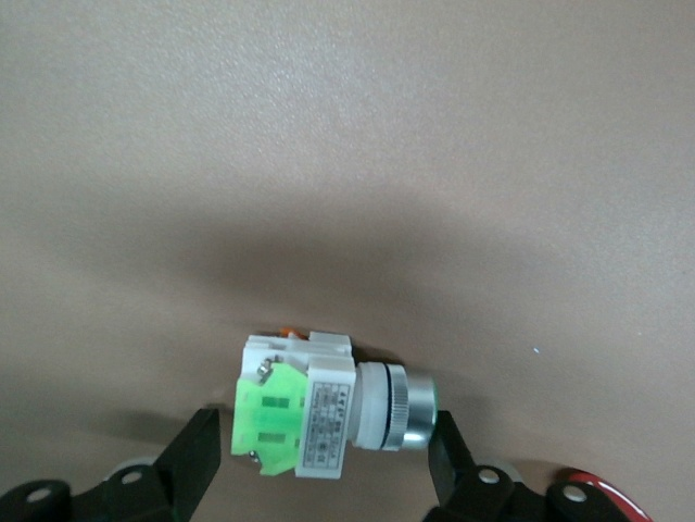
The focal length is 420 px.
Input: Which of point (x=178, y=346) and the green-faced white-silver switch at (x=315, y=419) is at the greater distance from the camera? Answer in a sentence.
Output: When point (x=178, y=346) and the green-faced white-silver switch at (x=315, y=419) are compared by camera distance, the farther is point (x=178, y=346).
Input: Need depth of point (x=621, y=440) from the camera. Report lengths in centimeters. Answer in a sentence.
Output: The distance between the lens and point (x=621, y=440) is 16.9cm.
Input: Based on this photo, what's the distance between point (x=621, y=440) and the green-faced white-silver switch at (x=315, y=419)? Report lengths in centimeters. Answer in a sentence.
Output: The segment joining point (x=621, y=440) and the green-faced white-silver switch at (x=315, y=419) has a length of 13.1cm.
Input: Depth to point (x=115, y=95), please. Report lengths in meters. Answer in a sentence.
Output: From where the picture was taken, point (x=115, y=95) is about 0.125m away.
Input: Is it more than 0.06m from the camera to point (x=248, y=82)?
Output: Yes.
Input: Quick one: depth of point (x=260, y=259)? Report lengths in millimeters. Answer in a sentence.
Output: Point (x=260, y=259) sits 140mm from the camera.
